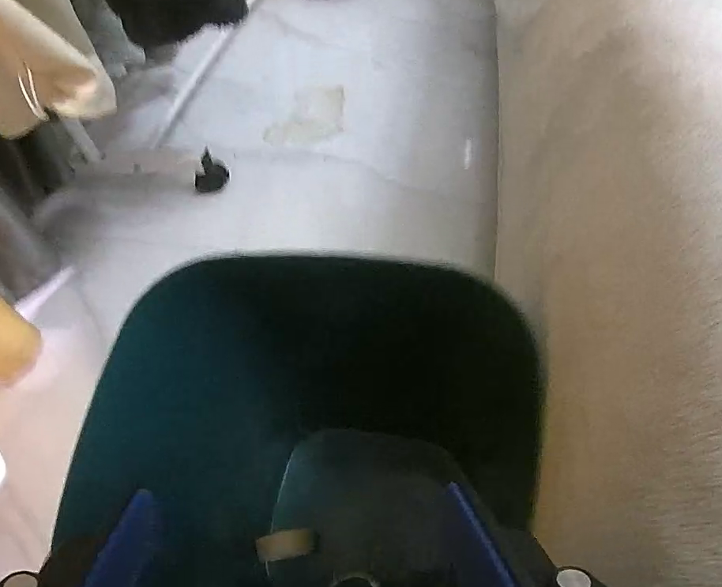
Pixel (45,398) is how far from the camera in m?

0.537m

At what distance from the camera does pixel (613,146) appear in m?

0.181m

What distance is there between pixel (686,214) and pixel (231,18) in m?

0.422m

Measure pixel (613,146) to pixel (306,445), straight line. Measure in m.

0.393m

